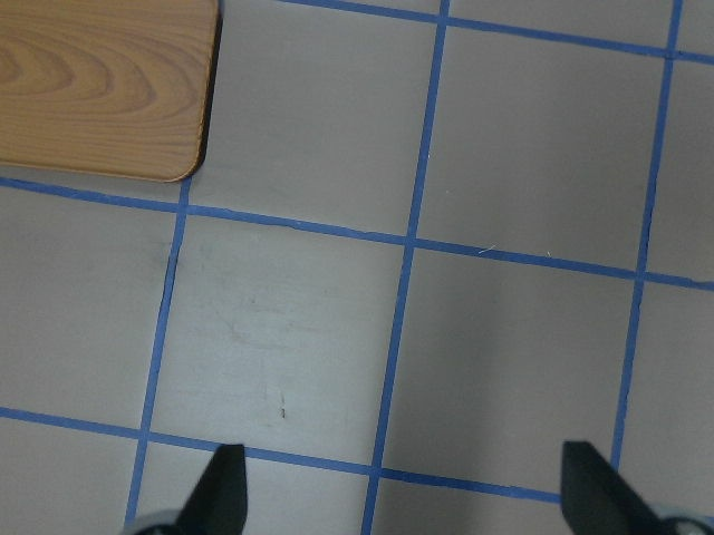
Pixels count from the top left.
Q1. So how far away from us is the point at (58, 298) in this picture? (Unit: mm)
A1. Estimated at 539 millimetres.

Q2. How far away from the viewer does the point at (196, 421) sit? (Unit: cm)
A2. Its depth is about 53.3 centimetres.

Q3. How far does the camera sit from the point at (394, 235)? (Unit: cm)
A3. Somewhere near 54.0 centimetres.

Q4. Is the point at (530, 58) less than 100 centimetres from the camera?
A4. yes

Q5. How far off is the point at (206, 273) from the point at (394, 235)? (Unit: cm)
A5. About 20.0 centimetres.

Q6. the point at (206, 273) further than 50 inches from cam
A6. no

